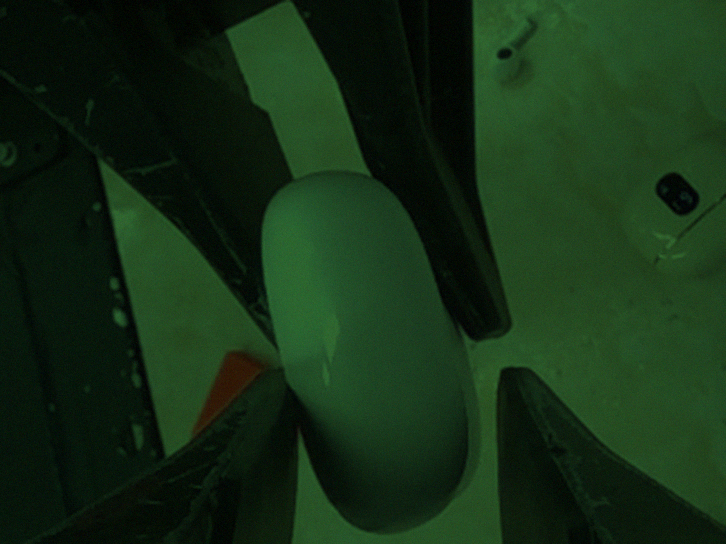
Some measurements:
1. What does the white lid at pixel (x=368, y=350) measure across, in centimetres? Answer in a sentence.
The true width of the white lid at pixel (x=368, y=350) is 2.4 cm.
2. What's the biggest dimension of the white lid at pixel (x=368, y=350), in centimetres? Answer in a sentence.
Taking its longest dimension, the white lid at pixel (x=368, y=350) measures about 5.1 cm.
